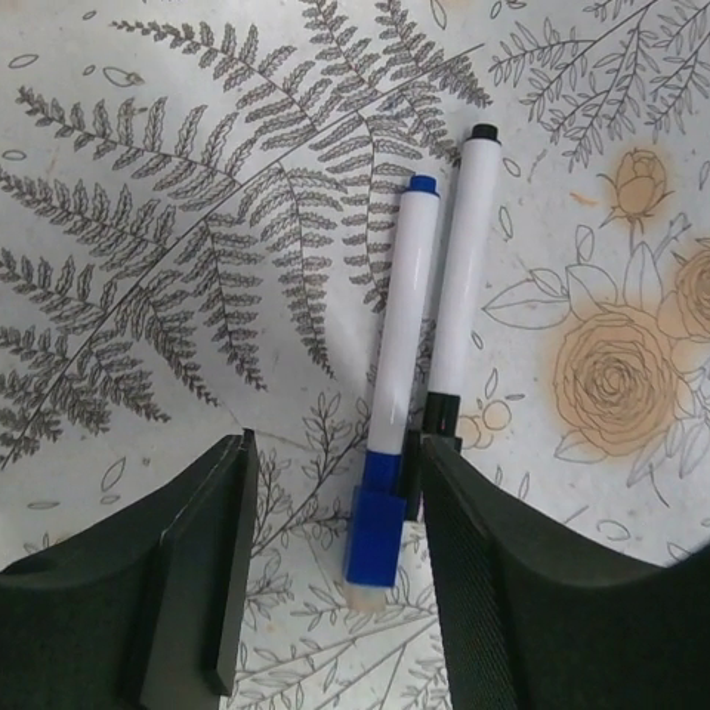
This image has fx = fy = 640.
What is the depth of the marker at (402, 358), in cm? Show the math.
Physical span ≈ 11.3 cm
Endpoints: (364, 605), (430, 178)
Span in the image = √((430 − 364)² + (605 − 178)²) = 432 px
Depth = focal length × physical span ÷ span in the image = 640 × 11.3 ÷ 432 = 16.7 cm
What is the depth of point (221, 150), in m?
0.161
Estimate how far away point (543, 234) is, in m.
0.177
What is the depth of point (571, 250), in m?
0.179
